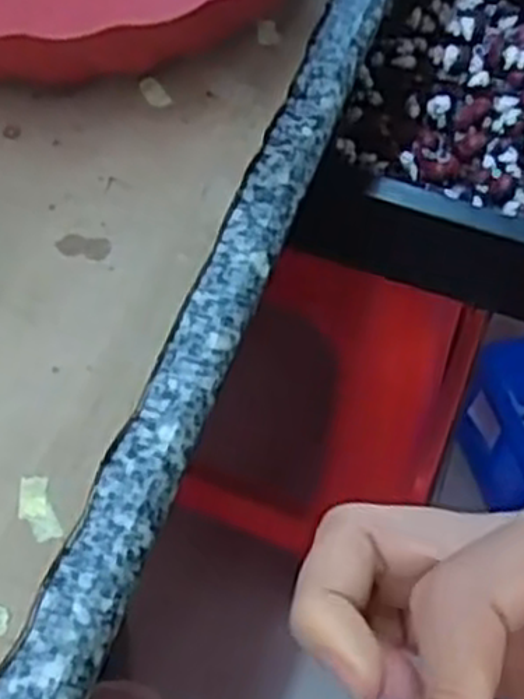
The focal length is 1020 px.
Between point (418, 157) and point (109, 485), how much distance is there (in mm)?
437

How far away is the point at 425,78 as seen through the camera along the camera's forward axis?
73.2cm

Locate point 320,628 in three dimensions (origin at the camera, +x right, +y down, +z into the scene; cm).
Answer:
(1.2, 6.1, 22.3)

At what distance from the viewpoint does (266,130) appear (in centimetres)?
37.3

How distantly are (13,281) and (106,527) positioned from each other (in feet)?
0.288

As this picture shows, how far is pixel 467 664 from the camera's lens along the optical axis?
202 mm

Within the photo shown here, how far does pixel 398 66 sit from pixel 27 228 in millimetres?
458

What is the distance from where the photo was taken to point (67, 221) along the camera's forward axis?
0.338 m

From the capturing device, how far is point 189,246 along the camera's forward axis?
0.338 meters

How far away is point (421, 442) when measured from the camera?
930 mm

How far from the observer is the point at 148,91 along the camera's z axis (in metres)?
0.376

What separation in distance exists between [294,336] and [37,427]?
1.806 feet

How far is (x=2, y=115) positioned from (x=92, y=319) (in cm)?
9.9

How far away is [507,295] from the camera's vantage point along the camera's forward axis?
630mm

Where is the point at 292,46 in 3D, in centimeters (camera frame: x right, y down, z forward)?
(1.1, -11.8, 40.2)

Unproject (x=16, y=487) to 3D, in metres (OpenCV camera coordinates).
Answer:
(-0.070, 0.039, 0.284)

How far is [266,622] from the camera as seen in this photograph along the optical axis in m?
1.013

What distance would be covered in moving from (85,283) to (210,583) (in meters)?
0.723
